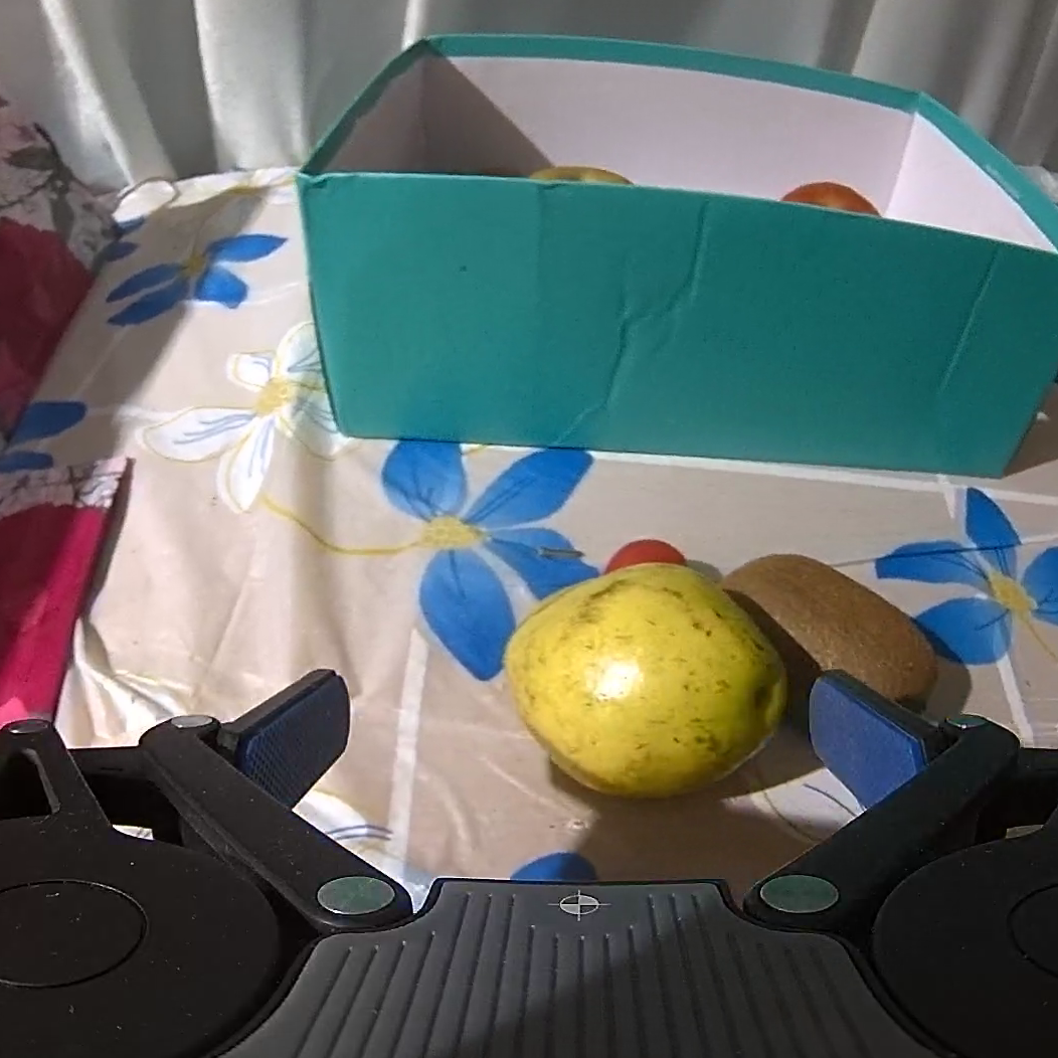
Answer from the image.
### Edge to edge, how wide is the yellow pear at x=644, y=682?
about 5.7 cm

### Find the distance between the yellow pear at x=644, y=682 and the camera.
about 16.3 cm

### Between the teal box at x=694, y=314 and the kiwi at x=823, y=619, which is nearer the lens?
the kiwi

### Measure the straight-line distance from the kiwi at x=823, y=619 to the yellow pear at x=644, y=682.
about 6.4 cm

